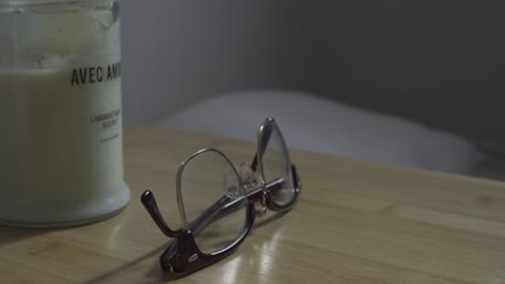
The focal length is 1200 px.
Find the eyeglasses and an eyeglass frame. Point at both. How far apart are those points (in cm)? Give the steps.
Eyeglasses: at (225, 200), depth ≈ 89.3 cm
Eyeglass frame: at (185, 237), depth ≈ 80.8 cm
Offset across the image ≈ 3.4 cm
Depth offset = 89.3 − 80.8 = 8.5 cm
Straight-line distance = √(offset across the image² + depth offset²) = √(3.4² + 8.5²) = 9.2 cm
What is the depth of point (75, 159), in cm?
87.6
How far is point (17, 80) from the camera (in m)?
0.859
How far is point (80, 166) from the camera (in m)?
0.879
